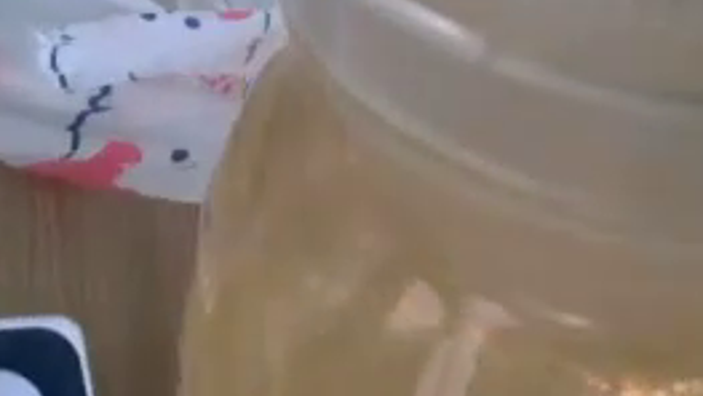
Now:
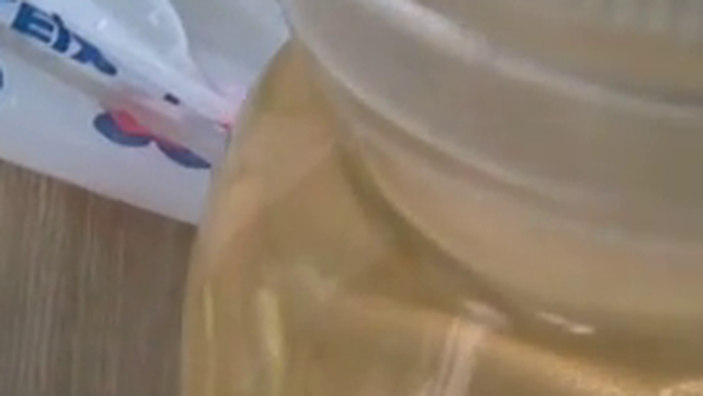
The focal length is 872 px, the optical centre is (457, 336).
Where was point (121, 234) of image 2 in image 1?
out of view
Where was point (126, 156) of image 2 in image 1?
out of view
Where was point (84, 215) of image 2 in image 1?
out of view
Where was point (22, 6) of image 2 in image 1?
out of view
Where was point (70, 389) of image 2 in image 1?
out of view
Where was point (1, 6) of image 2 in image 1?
out of view
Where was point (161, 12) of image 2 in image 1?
out of view
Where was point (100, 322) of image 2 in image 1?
out of view
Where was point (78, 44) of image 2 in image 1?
out of view
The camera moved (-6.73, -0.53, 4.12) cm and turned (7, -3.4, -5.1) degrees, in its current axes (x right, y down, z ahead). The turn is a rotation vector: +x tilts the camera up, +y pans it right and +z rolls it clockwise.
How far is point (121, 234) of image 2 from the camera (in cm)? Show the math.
Same point in image 1: out of view, so can't triangulate
Depth by eye ≈ 26.1 cm
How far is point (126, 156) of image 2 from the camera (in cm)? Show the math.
Same point in image 1: out of view, so can't triangulate
Depth by eye ≈ 22.3 cm
